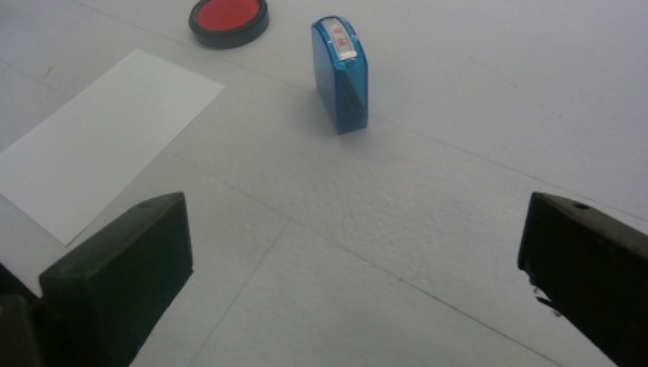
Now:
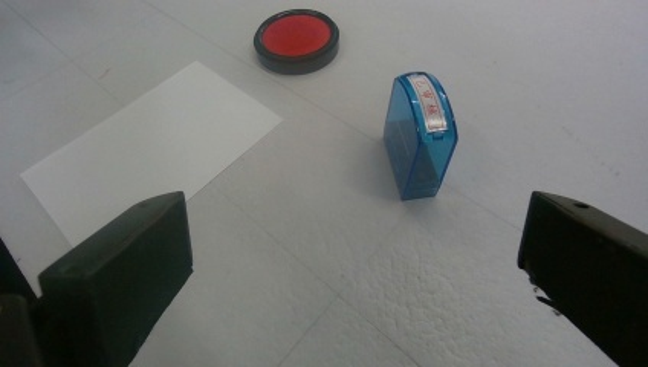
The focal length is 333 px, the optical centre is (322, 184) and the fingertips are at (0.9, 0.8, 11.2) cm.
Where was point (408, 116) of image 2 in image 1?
[326, 57]
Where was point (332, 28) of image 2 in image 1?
[260, 1]
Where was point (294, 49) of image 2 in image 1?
[227, 24]
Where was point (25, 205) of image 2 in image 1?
out of view
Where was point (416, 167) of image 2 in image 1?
[340, 97]
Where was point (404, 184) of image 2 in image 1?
[335, 118]
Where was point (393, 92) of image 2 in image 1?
[313, 40]
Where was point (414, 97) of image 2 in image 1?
[328, 37]
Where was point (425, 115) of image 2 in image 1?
[337, 48]
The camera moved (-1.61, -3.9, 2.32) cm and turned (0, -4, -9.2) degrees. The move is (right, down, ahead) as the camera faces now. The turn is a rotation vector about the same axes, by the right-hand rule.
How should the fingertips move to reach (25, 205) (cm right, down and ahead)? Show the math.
Match in image 1: out of view, so can't triangulate
Estimated depth ~ 21.3 cm
Right of the camera ~ -19.2 cm
Down from the camera ~ 1.4 cm
From the fingertips = (right, down, depth) - fingertips = (-19.2, 1.4, 21.3) - (0.9, 0.8, 11.2) = (-20.1, 0.6, 10.1) cm
Would closing now pinch that exact spot? no
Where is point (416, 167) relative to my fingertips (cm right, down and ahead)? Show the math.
Match in image 1: (340, 97)
Lens distortion: small
Corrected for the turn = (340, 97) rotated by (0, 4, 9.2) degrees = (377, 102)
Disparity in y = 102 - 167 = -65 px
Pixels from centre = 102 - 184 = -82 px
Depth = (focal length * move down - pixels from centre * move ahead) / disparity = (333 * (-3.9) - (-82) * 2.32) / (-65) = (-1298.7 - (-190.24)) / (-65) = -1108.46 / (-65) = 17.1 cm
Right of the camera = (x - centre x) * depth / focal length = (416 - 322) * 17.1 / 333 = 4.8 cm
Down from the camera = (y - centre y) * depth / focal length = (167 - 184) * 17.1 / 333 = -0.9 cm
From the fingertips = (right, down, depth) - fingertips = (4.8, -0.9, 17.1) - (0.9, 0.8, 11.2) = (3.9, -1.7, 5.9) cm
Would closing now pinch that exact spot? no
